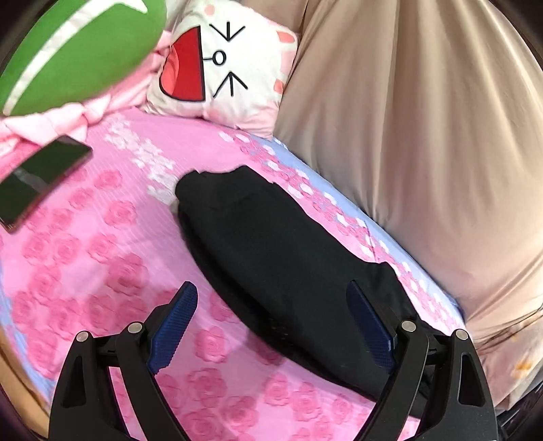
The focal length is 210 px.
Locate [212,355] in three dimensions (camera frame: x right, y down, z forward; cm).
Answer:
(-4.8, 10.2, 14.2)

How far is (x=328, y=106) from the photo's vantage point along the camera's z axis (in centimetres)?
47.2

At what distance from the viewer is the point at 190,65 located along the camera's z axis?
0.31m

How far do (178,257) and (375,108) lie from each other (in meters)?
0.51

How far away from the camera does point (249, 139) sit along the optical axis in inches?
19.17

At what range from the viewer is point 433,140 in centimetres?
35.0

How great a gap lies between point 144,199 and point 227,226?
0.355ft

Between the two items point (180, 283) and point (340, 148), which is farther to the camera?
point (340, 148)

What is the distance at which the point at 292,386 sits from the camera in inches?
5.97

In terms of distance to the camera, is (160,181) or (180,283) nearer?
(180,283)

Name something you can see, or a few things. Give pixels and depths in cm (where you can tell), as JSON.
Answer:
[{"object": "dark phone", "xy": [41, 179]}, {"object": "beige drape", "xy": [407, 135], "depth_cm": 38.9}, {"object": "cat-face pillow", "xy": [231, 68], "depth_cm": 35.2}, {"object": "green cushion", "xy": [78, 44]}, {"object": "pink rose-print bedsheet", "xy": [85, 271]}]

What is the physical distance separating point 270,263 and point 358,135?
449 millimetres

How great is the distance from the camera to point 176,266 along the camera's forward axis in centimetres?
17.8

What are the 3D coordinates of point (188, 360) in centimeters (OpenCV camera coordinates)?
(-6.3, 10.1, 12.8)

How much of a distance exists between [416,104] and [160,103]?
57.1 cm

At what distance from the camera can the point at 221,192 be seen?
21.4cm

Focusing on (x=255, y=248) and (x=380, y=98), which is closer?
(x=255, y=248)

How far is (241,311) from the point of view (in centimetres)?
18.2
